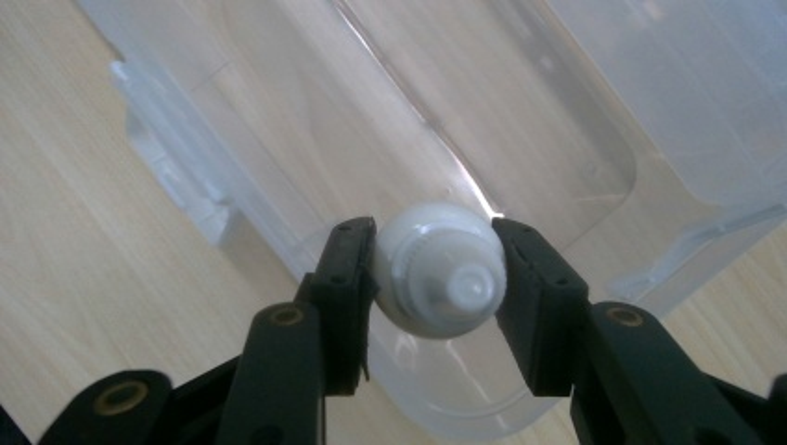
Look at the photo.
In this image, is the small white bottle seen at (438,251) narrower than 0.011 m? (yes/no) No.
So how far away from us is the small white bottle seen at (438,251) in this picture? Approximately 82 mm.
